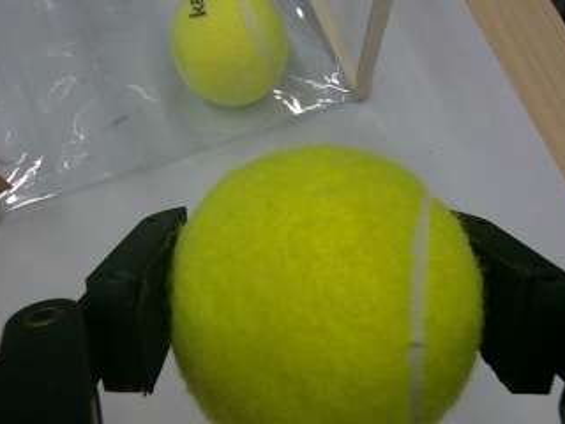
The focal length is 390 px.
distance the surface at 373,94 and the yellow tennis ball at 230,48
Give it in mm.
114 mm.
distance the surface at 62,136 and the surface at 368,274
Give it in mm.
236 mm.
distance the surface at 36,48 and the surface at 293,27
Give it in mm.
173 mm.
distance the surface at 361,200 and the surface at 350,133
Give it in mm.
198 mm.
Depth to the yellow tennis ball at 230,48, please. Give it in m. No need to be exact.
0.20 m.
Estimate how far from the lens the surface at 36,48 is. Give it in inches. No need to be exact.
10 in.
